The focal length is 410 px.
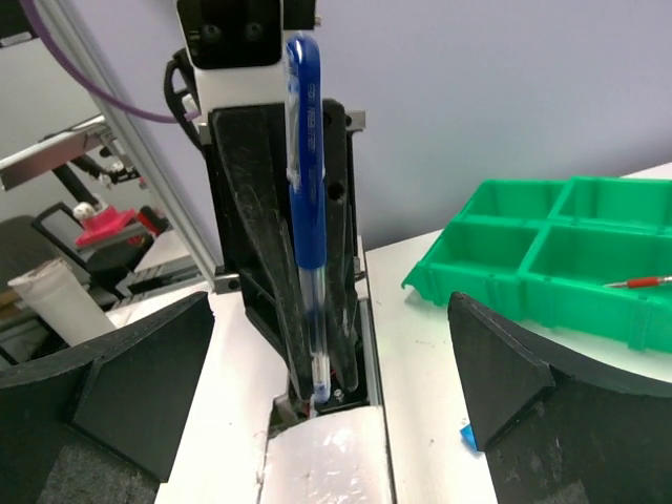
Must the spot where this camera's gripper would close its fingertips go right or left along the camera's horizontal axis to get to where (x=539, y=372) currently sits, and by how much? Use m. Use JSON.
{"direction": "right", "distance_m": 0.044}

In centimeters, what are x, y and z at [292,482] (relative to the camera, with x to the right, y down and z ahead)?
(-5.6, 25.0, 43.8)

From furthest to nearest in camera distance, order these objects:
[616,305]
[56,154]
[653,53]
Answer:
[56,154], [653,53], [616,305]

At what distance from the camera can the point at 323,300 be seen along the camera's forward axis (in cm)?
15.5

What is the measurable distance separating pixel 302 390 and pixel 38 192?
2.466 m

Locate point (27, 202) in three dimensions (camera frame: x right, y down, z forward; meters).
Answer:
(-1.618, -0.239, 2.077)

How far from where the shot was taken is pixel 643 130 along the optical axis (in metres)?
0.725

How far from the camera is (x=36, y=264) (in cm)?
218.8

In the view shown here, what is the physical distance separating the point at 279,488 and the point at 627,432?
0.459 metres

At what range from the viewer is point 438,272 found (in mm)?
547

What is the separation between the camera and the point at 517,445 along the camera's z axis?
0.295ft

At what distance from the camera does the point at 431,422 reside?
446 millimetres

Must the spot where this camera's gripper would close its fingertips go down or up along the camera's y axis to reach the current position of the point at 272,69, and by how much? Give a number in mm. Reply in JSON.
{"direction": "up", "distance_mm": 99}

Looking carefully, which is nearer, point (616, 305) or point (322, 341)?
point (322, 341)

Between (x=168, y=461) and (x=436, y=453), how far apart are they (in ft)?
1.201

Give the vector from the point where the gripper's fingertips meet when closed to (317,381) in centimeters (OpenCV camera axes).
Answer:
(-0.4, 3.0, 0.3)

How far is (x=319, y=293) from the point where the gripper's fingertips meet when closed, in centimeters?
0.7

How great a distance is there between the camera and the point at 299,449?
1.529 feet

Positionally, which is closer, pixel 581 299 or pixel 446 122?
pixel 581 299

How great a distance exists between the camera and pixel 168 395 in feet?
0.371

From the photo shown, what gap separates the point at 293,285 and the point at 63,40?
2.249 feet

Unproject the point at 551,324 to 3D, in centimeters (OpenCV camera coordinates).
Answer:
(24.7, 9.1, 48.8)

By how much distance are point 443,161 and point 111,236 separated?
3.662 ft

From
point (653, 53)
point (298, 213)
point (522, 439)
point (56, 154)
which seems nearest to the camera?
point (522, 439)

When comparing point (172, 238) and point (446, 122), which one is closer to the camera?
point (446, 122)

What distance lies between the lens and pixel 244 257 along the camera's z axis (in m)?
0.205

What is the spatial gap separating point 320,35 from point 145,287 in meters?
0.727
